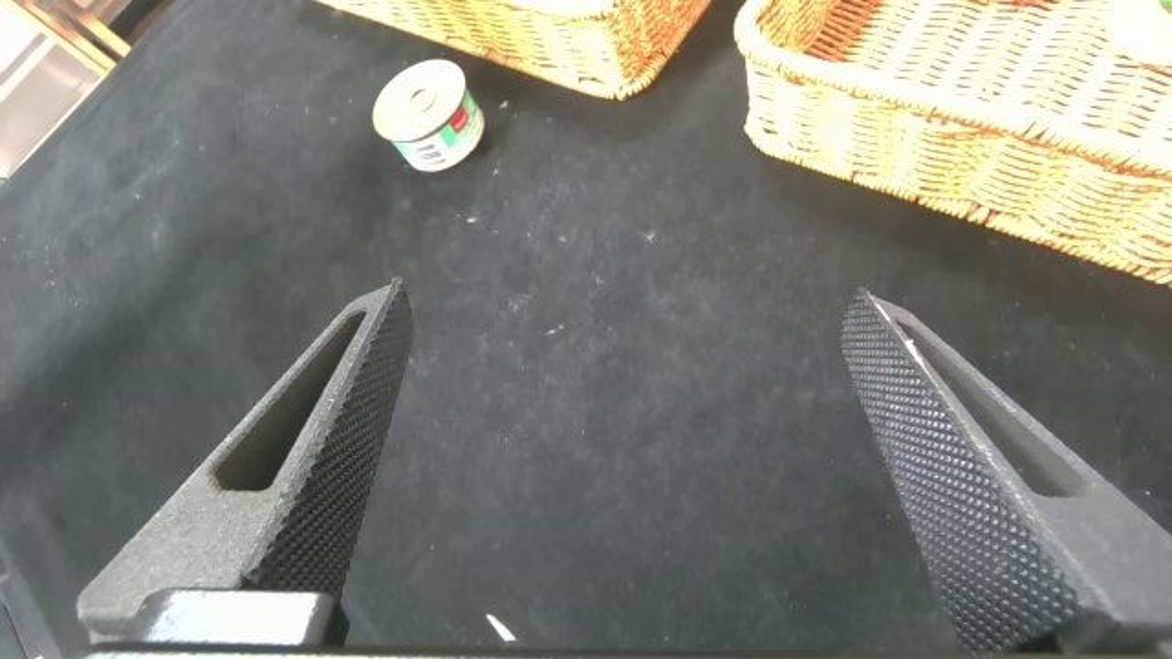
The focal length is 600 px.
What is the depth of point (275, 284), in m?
0.414
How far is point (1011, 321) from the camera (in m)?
0.252
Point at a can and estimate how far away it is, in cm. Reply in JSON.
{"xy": [429, 118], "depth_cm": 37.4}
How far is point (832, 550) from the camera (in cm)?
24.3
